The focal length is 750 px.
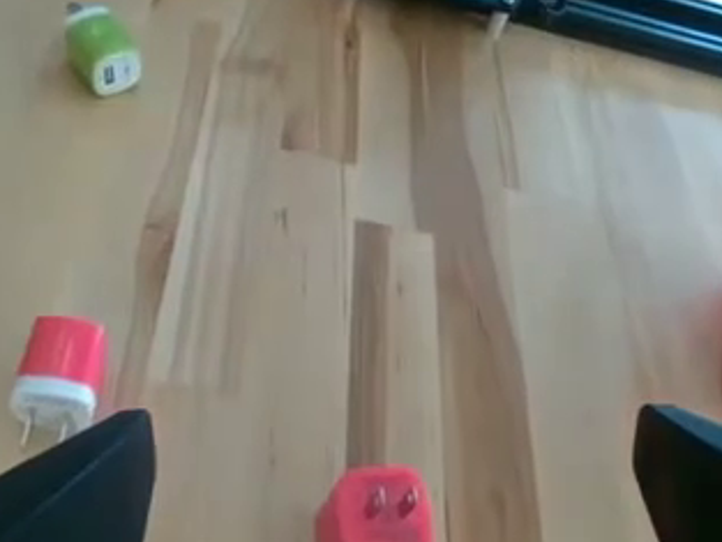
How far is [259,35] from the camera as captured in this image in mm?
467

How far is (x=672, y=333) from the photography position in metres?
0.412

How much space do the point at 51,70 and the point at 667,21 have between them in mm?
464

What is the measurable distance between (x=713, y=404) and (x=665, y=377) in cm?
2.8

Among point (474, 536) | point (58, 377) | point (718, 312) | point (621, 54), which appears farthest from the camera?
point (621, 54)

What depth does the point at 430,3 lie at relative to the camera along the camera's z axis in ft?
1.776

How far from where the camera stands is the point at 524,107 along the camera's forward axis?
49.8cm

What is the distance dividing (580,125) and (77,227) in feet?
1.073

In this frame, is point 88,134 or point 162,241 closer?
point 162,241

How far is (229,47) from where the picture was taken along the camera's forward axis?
45.4 centimetres

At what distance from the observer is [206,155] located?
0.396m

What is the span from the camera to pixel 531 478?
0.332m

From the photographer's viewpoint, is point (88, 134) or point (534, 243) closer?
point (88, 134)

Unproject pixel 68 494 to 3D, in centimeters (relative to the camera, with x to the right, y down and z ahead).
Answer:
(-3.1, 2.4, 7.7)

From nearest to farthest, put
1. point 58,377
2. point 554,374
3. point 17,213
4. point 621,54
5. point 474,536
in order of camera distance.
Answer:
point 58,377, point 474,536, point 17,213, point 554,374, point 621,54

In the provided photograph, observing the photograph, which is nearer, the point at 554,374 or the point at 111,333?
the point at 111,333

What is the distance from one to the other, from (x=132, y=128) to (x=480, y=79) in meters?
0.234

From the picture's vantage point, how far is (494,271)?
40.3 centimetres

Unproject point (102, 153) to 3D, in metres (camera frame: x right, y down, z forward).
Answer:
(-0.131, -0.059, 0.377)

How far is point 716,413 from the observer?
1.265 ft

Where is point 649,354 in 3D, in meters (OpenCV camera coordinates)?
(0.152, 0.044, 0.397)

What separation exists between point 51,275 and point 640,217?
1.110 feet
